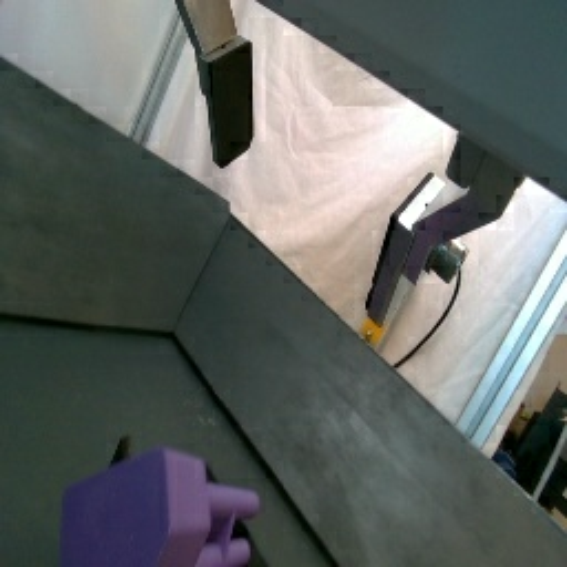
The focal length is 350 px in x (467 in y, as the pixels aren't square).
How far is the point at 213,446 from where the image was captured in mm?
397

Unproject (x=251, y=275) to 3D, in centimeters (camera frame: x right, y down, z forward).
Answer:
(-4.2, -1.2, 57.6)

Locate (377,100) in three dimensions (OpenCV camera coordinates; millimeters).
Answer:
(199, -274, 682)

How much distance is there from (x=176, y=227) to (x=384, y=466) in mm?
391

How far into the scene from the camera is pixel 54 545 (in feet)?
0.735

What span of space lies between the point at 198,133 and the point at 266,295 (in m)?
0.535

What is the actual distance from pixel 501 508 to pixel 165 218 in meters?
0.519

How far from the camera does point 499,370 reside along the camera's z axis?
49.4cm

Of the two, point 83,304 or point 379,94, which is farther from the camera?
point 379,94

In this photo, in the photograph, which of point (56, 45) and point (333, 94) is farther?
point (56, 45)

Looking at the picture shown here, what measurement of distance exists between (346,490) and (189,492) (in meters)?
0.283

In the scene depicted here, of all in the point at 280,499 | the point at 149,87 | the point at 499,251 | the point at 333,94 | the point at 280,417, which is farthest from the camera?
the point at 149,87

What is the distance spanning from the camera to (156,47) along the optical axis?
3.233 ft

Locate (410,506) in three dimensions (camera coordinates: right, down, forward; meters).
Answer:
(0.152, 0.187, 0.389)

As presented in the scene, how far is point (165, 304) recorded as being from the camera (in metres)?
0.510

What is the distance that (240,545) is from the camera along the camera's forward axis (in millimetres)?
256

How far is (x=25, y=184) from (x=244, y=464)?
0.334 metres

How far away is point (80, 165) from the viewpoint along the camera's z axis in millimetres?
422

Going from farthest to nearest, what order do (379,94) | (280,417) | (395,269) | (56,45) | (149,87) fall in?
(149,87), (56,45), (379,94), (280,417), (395,269)

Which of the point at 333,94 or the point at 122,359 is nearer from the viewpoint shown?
the point at 122,359

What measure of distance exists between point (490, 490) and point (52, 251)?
1.766 ft

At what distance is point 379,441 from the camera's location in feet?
1.406

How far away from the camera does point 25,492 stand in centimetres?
23.8
